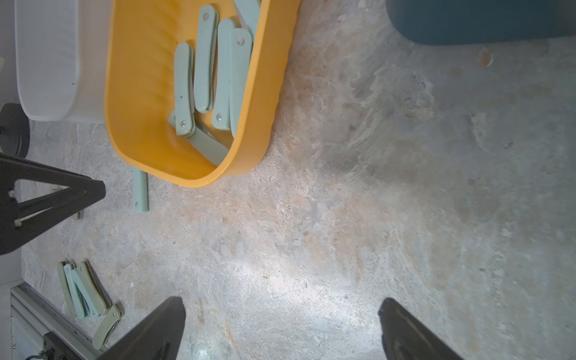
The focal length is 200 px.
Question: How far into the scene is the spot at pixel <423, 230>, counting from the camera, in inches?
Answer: Looks like 6.0 inches.

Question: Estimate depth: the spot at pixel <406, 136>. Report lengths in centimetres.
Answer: Estimated at 15.4 centimetres.

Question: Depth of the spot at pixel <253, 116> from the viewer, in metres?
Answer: Depth: 0.142 metres.

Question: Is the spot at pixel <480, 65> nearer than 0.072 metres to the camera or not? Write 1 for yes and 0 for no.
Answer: 0

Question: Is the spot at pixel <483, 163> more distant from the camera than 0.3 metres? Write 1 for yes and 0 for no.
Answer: 0

